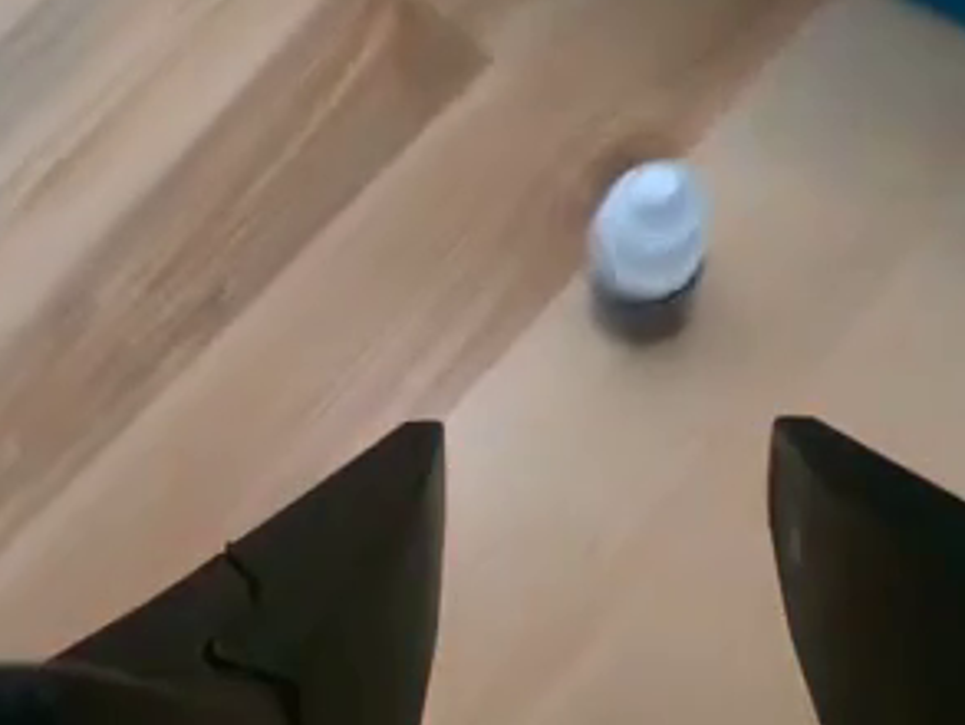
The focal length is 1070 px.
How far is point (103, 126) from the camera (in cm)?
22.3
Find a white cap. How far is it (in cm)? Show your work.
Location: (647, 225)
Endpoints: (591, 230), (703, 230)
Span in pixels = 703 - 591 = 112 px
True span ≈ 1.7 cm
Depth = focal length · true span / span in pixels = 1070 · 1.7 / 112 = 16.2 cm
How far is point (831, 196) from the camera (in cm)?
20.6
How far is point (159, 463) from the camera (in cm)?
19.8
